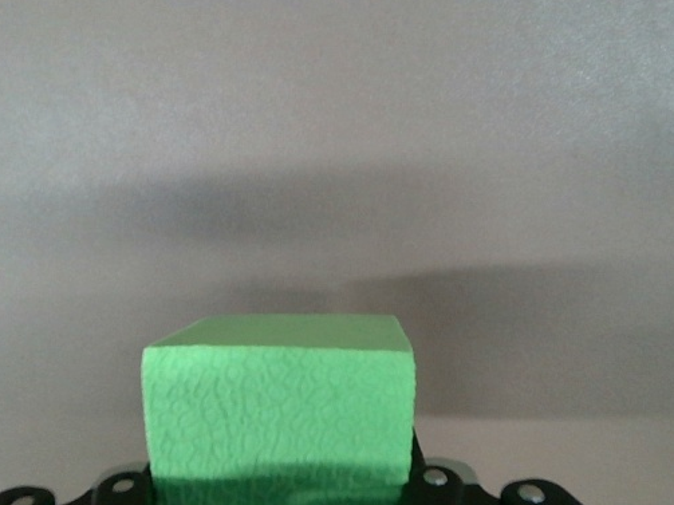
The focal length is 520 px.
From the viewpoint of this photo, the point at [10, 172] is 24.7 cm away.
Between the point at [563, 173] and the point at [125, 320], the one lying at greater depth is the point at [125, 320].
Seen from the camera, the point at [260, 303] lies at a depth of 23.4 cm.
